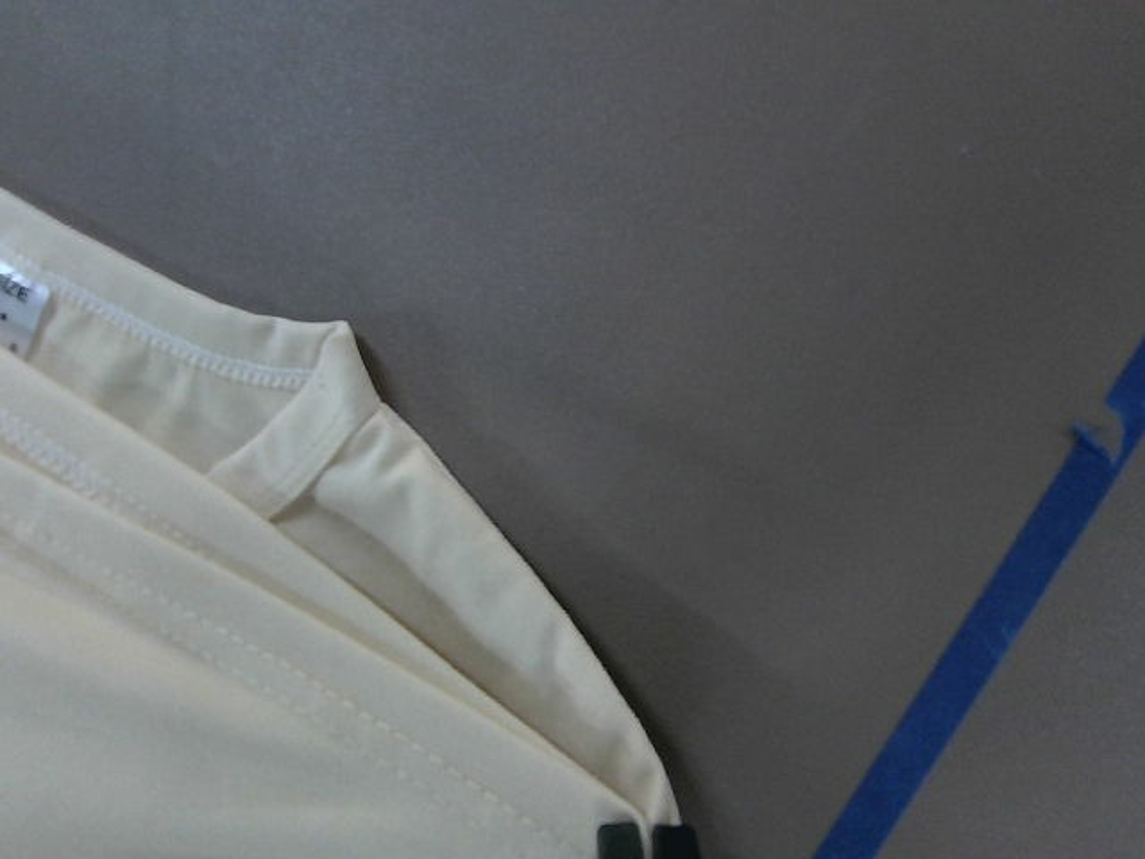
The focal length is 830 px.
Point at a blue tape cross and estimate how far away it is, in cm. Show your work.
Location: (1086, 475)
Opposite edges: (978, 599), (1021, 625)
Span in the image = sqrt((1021 - 978)^2 + (625 - 599)^2) = 50 px
Real span ≈ 1.0 cm
Distance from the camera = focal length * real span / span in the image = 830 * 1.0 / 50 = 16.6 cm
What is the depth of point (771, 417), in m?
0.18
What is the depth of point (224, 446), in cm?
19.3
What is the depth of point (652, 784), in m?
0.17
